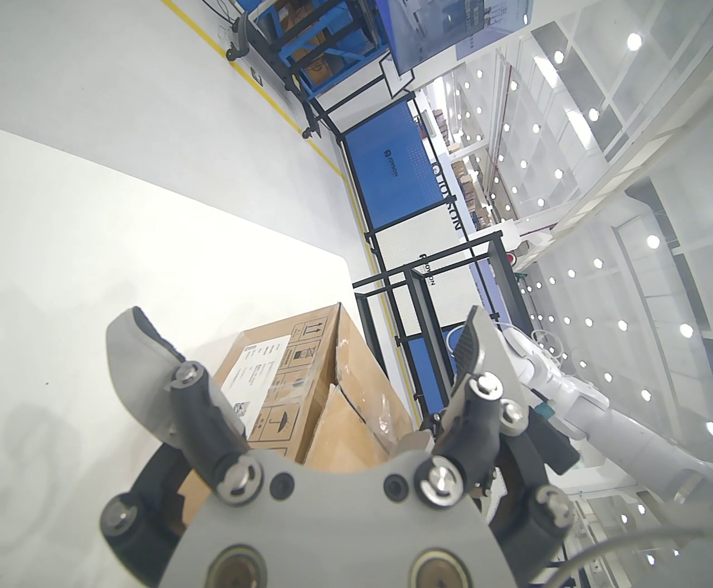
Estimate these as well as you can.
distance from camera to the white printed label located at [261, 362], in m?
approx. 0.30 metres
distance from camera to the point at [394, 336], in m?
approx. 3.14 metres
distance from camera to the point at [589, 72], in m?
approx. 2.81 metres
